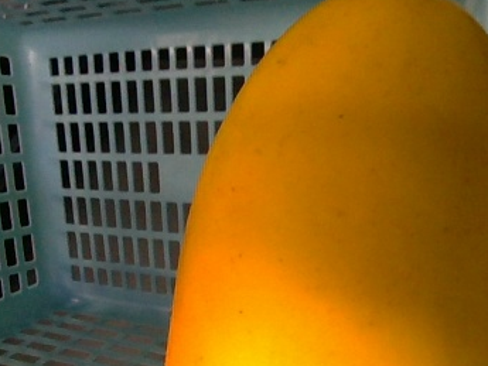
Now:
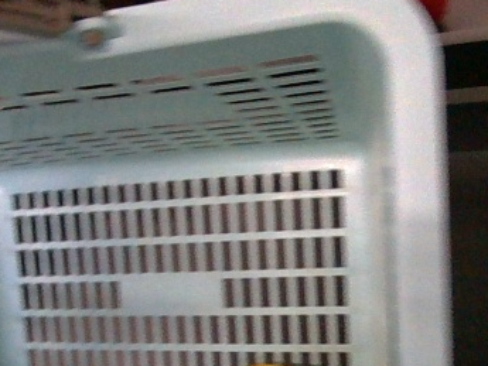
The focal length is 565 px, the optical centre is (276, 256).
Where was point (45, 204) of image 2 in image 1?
[83, 70]
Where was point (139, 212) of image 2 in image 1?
[181, 82]
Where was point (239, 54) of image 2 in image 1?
out of view
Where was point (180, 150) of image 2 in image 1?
[229, 3]
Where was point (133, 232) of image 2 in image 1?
[174, 106]
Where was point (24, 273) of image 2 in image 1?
[63, 148]
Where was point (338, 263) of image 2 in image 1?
hidden
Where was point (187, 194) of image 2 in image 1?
[235, 61]
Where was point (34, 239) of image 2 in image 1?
[72, 110]
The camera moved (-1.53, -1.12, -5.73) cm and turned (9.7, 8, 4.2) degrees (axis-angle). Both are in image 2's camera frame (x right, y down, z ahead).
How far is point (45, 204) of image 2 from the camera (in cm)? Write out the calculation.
Same point in image 1: (83, 70)
Lens distortion: small
Without the rotation = (83, 70) rotated by (-9.7, -8, -4.2) degrees = (-11, 181)
Shift in x = -11 - 45 = -56 px
Pixels from centre = -11 - 276 = -287 px
Depth = (focal length × move right - pixels from centre × move ahead) / shift = (565 × (-1.53) - (-287) × (-5.73)) / (-56) = (-864.45 - 1644.51) / (-56) = -2508.96 / (-56) = 44.8 cm
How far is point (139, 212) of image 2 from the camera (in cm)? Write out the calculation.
Same point in image 1: (181, 82)
Lens distortion: small
Without the rotation = (181, 82) rotated by (-9.7, -8, -4.2) degrees = (93, 189)
Shift in x = 93 - 139 = -46 px
Pixels from centre = 93 - 276 = -183 px
Depth = (focal length × move right - pixels from centre × move ahead) / shift = (565 × (-1.53) - (-183) × (-5.73)) / (-46) = (-864.45 - 1048.59) / (-46) = -1913.04 / (-46) = 41.6 cm
